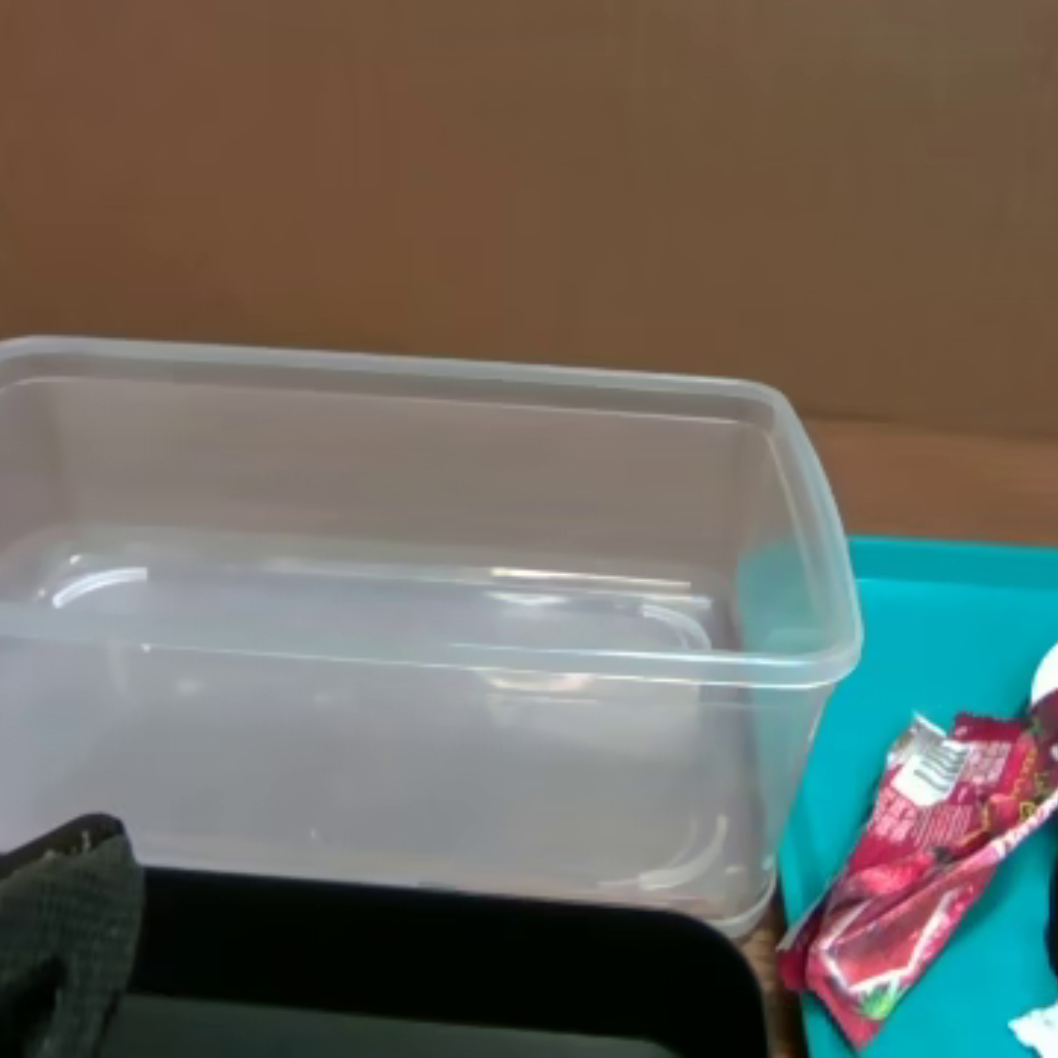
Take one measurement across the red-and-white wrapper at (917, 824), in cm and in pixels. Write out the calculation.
True span ≈ 4.0 cm
Edges: (880, 795), (986, 879)
Apparent span = √((986 - 880)² + (879 - 795)²) = 135 px
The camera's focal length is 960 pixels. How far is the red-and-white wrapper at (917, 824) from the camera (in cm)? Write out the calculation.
Distance = focal length × true span / apparent span = 960 × 4.0 / 135 = 28.4 cm
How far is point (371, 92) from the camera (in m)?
0.536
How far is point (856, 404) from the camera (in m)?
0.607
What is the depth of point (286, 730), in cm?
26.2
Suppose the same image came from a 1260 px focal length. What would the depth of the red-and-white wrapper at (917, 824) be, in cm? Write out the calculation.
Distance = focal length × true span / apparent span = 1260 × 4.0 / 135 = 37.3 cm
